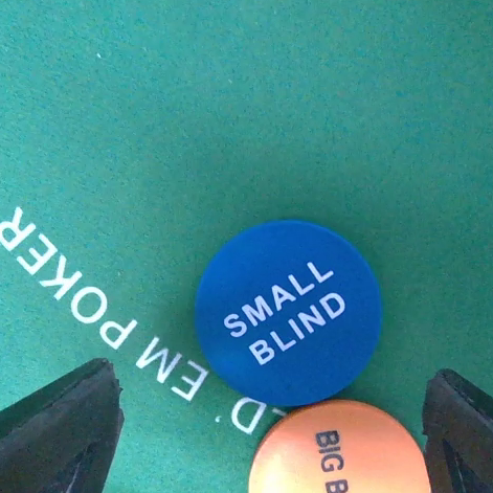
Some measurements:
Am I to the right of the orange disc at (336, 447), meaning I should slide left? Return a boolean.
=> false
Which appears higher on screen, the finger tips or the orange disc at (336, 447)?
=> the finger tips
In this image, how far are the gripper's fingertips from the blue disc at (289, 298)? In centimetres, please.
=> 2.2
